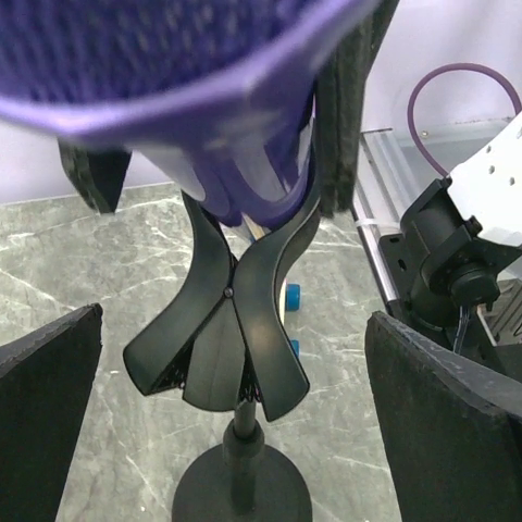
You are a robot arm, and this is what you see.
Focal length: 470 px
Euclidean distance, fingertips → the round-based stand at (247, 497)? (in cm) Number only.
26.1

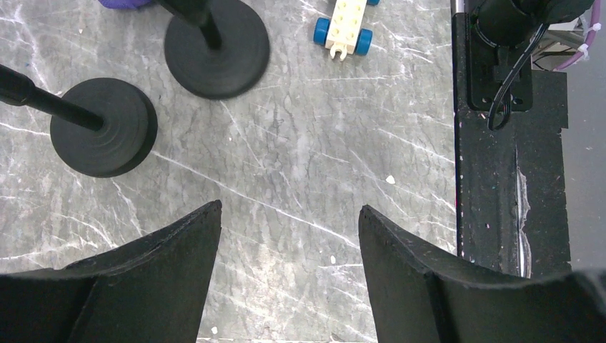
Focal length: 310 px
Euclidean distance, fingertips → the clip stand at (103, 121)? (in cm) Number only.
27.8

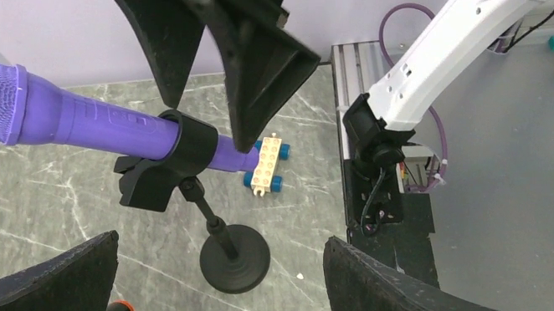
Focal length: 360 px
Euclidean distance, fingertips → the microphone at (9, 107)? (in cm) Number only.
15.3

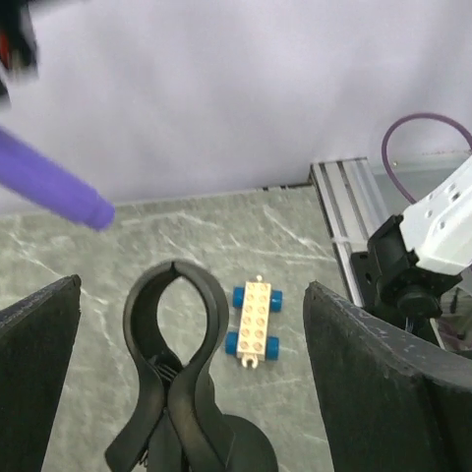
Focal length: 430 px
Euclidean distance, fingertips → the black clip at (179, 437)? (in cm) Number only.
7.4

